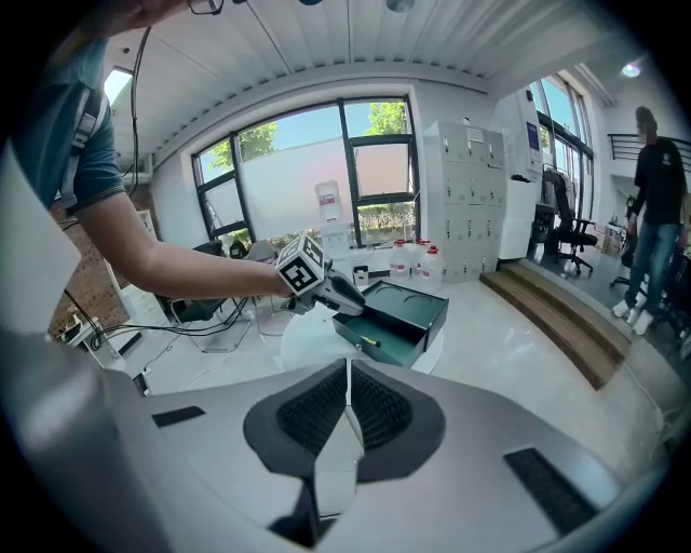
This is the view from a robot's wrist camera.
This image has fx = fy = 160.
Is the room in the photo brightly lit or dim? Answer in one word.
Bright
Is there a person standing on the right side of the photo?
Yes, a person in a dark top and jeans is standing on the right.
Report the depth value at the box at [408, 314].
approximately 1.6 ft
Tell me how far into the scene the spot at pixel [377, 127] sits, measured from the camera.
approximately 7.5 ft
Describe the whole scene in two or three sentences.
A fisheye view shows a bright indoor space with large windows, pale lockers and a wood-coloured step. Someone's arm on the left reaches toward an open green container on a white round table, with a black-and-white patterned marker cube near the hand. Another person stands on the right, and dark gripper jaws are visible in the foreground.
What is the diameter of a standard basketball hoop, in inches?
18 inches
